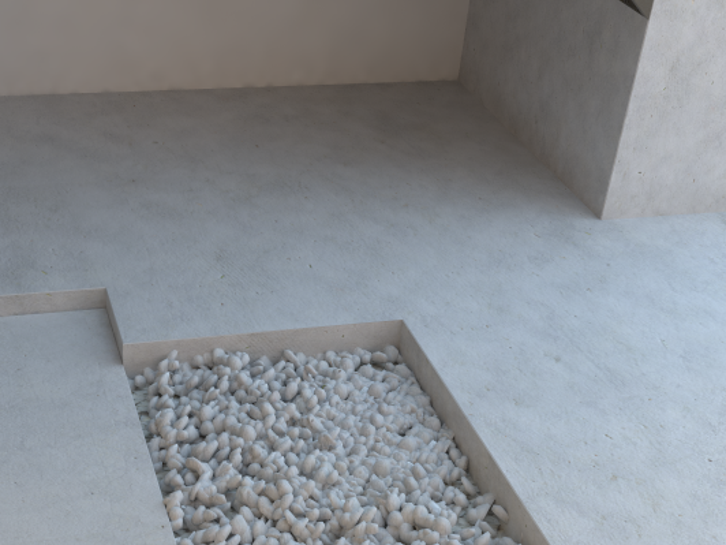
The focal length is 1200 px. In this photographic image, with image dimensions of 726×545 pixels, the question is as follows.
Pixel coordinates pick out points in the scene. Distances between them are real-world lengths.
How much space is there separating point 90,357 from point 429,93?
6.55 ft

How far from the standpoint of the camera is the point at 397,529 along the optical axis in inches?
97.1

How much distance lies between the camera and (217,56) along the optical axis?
428 centimetres

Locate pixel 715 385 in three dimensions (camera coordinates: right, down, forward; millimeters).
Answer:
(842, 272, 2922)

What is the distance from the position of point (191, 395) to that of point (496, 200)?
1.31 meters

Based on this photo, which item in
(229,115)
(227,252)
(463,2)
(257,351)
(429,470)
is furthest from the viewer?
(463,2)

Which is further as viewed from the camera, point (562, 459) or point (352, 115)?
point (352, 115)

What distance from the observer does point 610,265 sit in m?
3.42

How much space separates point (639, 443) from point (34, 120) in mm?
2255

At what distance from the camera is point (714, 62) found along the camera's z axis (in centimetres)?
353

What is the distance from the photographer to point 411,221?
140 inches

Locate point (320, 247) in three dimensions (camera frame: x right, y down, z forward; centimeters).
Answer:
(-12, -6, 335)

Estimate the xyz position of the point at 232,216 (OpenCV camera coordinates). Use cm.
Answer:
(-37, -16, 347)

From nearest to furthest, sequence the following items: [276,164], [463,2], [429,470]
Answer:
[429,470], [276,164], [463,2]

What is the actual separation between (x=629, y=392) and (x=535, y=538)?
591 millimetres

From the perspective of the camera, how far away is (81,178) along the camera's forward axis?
3.60 meters

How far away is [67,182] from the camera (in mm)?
3570

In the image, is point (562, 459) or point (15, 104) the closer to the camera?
point (562, 459)

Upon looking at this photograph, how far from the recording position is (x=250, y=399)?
110 inches

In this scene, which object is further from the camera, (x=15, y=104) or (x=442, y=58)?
(x=442, y=58)

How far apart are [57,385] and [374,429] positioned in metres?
0.74

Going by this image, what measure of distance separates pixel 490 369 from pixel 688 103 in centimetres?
115

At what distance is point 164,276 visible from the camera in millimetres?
3134
